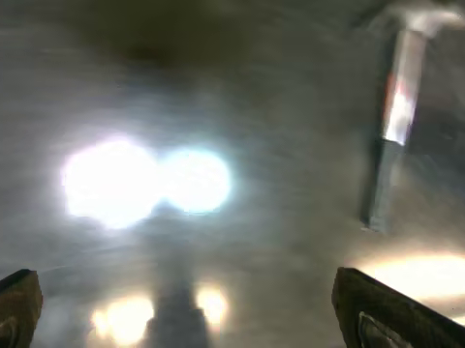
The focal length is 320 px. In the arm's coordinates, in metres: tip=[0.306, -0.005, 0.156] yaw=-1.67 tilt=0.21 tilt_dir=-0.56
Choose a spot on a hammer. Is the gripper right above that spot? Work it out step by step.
Hammer: at (422, 15)
Where the gripper would land: (172, 155)
Gap right in the image ≈ 0.178 m
Gap up in the image ≈ 0.105 m
Image right, in the arm's axes = (cos(yaw), sin(yaw)) = (cos(-1.67), sin(-1.67)) = (-0.099, -0.995)
Image up, in the arm's axes = (-sin(yaw), cos(yaw)) = (0.995, -0.099)
Move = gap right × image right + gap up × image up = 0.178 × (-0.099, -0.995) + 0.105 × (0.995, -0.099) = (0.087, -0.188) m
Goal = tip + move = (0.306, -0.005) + (0.087, -0.188) = (0.393, -0.193) m
Distance to move = √(0.087² + (-0.188)²) = 0.207 m
Lined up (within 0.02 m)? 0.207 ≥ 0.02, so no
